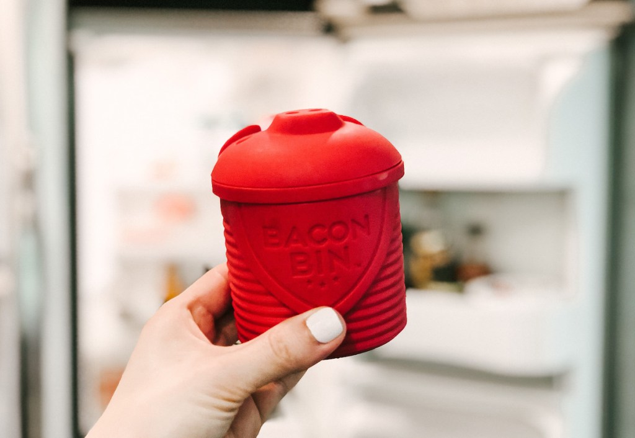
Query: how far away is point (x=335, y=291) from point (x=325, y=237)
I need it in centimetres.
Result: ~2.8 centimetres
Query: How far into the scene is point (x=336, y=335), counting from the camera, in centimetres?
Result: ~42.2 centimetres
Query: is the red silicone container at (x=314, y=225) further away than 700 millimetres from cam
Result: no
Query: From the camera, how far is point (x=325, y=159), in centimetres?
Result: ~40.7 centimetres
